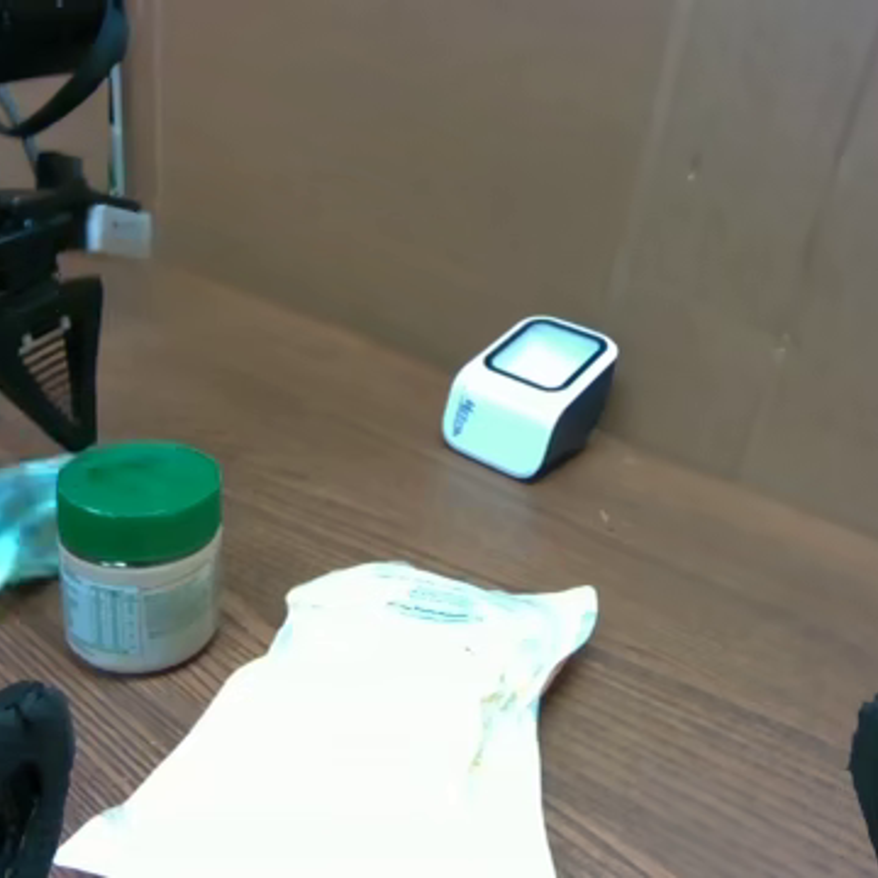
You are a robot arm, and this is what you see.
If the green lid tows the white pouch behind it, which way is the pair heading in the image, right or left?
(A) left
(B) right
(A)
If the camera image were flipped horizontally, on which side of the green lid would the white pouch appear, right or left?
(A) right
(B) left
(B)
